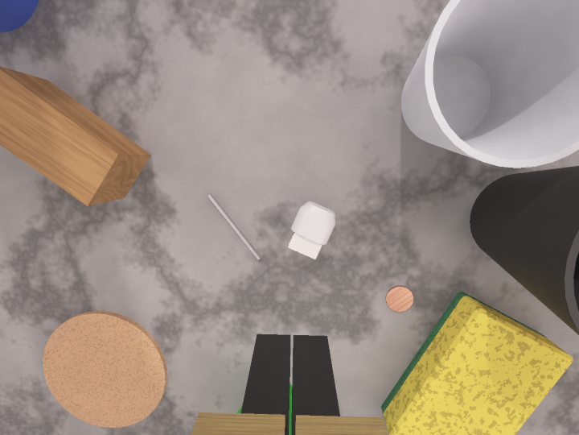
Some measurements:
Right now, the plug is 8cm from the gripper tips.
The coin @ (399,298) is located 11cm from the end effector's fingertips.
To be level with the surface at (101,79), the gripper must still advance 10cm.
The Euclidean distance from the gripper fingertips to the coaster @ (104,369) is 18cm.
